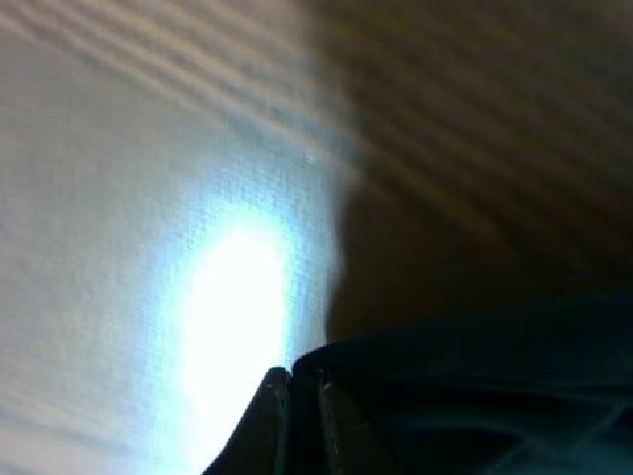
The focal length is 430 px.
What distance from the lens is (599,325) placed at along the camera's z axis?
193 mm

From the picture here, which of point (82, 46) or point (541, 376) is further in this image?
point (541, 376)

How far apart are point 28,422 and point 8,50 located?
0.191 metres

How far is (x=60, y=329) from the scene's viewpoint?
0.206m

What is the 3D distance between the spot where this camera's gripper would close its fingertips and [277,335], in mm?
111

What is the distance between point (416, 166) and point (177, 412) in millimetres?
172

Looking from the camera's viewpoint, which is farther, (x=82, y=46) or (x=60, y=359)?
(x=60, y=359)

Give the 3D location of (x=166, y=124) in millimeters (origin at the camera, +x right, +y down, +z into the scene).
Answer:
(-60, -45, 171)

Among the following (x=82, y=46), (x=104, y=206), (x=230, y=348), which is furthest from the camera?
(x=230, y=348)

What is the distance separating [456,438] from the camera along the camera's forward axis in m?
0.210

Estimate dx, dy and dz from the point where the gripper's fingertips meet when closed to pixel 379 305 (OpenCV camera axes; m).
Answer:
(0.032, -0.003, 0.102)

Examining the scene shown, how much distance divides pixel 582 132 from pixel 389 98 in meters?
0.077

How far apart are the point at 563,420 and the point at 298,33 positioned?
8.34 inches

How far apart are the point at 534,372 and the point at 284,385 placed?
0.164m

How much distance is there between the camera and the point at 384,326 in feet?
0.661

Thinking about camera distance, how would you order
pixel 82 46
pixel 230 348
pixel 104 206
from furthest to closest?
pixel 230 348 → pixel 104 206 → pixel 82 46

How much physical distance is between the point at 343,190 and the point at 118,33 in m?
0.106

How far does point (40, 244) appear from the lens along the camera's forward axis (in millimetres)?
191

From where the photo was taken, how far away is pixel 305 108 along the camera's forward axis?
168 millimetres

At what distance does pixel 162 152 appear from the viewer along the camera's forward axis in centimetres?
17.5

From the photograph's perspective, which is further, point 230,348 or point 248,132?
point 230,348

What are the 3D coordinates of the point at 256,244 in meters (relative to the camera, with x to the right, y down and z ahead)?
(-0.027, 0.003, 0.188)

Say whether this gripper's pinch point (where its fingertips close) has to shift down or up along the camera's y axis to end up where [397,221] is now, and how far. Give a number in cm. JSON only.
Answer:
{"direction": "up", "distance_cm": 4.1}

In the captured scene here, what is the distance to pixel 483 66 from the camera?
0.528ft

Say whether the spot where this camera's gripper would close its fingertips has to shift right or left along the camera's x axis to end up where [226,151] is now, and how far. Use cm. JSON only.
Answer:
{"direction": "left", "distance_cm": 3.3}

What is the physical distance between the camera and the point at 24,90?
16.7cm

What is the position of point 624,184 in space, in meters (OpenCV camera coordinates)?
(0.124, -0.022, 0.175)
